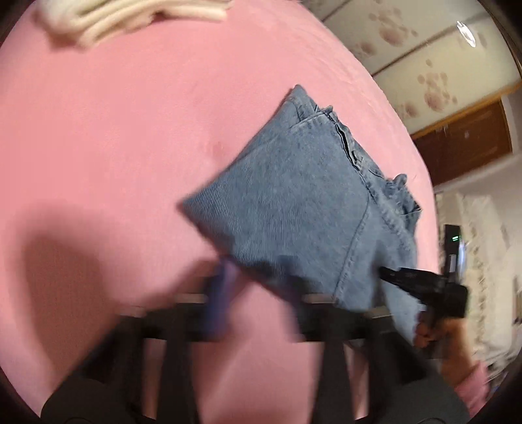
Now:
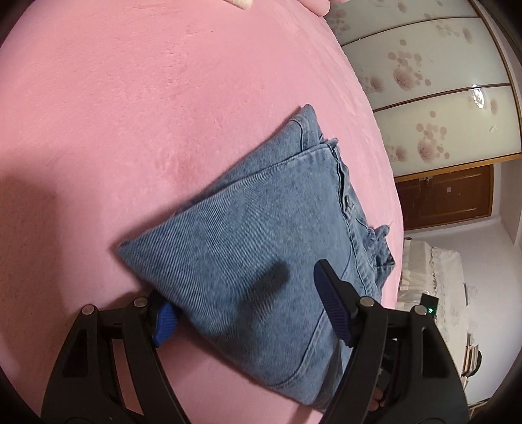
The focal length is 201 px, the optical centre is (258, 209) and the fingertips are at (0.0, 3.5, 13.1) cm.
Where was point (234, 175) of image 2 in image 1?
[252, 146]
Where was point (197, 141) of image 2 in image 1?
[220, 131]
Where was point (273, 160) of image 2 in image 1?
[279, 131]
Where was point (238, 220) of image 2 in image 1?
[262, 175]
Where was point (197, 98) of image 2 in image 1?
[212, 102]
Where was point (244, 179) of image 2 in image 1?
[261, 147]
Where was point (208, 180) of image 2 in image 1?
[235, 154]
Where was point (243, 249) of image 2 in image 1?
[269, 195]
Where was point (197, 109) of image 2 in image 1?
[214, 110]
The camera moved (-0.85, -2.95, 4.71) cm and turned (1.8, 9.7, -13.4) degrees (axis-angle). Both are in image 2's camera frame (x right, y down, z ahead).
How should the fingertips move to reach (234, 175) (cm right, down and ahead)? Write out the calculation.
In image 1: (252, 146)
Lens distortion: too large to triangulate
Depth ≈ 12.3 cm
Right of the camera = (x − centre x) × depth / focal length = (234 − 258) × 12.3 / 201 = -1.5 cm
Down from the camera = (y − centre y) × depth / focal length = (175 − 209) × 12.3 / 201 = -2.1 cm
From the fingertips = (right, down, depth) − fingertips = (-1.5, -2.1, 12.3) − (0.0, 3.5, 13.1) = (-1.5, -5.6, -0.8) cm
If I closed now, would that point be between the fingertips? no
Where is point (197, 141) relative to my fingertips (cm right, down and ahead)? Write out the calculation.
In image 1: (220, 131)
Lens distortion: too large to triangulate
Depth ≈ 11.5 cm
Right of the camera ≈ -3.8 cm
Down from the camera ≈ -4.2 cm
From the fingertips = (right, down, depth) − fingertips = (-3.8, -4.2, 11.5) − (0.0, 3.5, 13.1) = (-3.8, -7.7, -1.6) cm
If I closed now, would that point be between the fingertips? no
